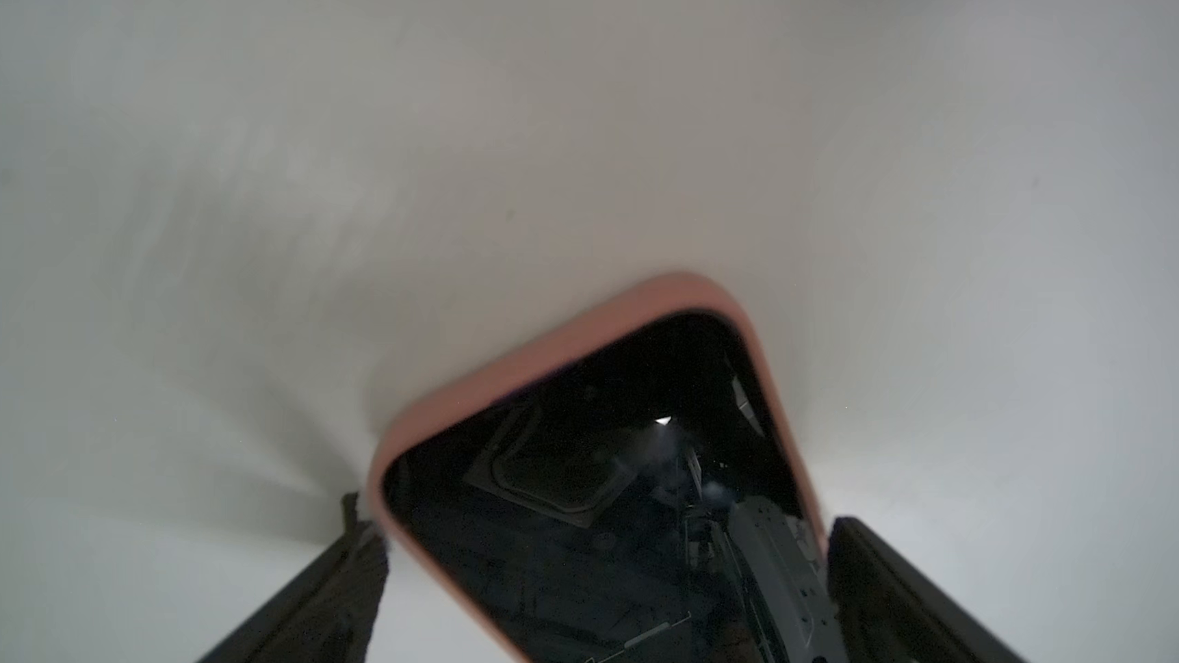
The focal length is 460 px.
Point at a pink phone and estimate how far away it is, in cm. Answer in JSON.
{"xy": [590, 484], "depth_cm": 9.1}
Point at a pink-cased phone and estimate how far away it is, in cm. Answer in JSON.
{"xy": [677, 293], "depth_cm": 8.2}
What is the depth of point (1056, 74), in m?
0.07
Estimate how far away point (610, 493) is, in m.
0.09
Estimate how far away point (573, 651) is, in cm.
10.2
